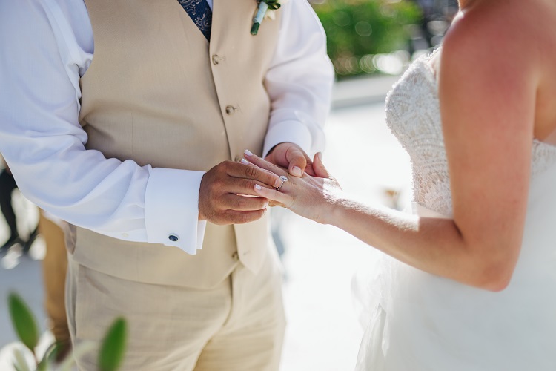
how long is the thing, the french cuff located at column 174, row 209
Measure in m. Reply in plain English. At full length, the french cuff located at column 174, row 209 measures close to 0.12 m.
What depth does the camera see the french cuff located at column 174, row 209 at? Measure in m. Reply in plain English. The estimated depth of the french cuff located at column 174, row 209 from the camera is 1.24 m.
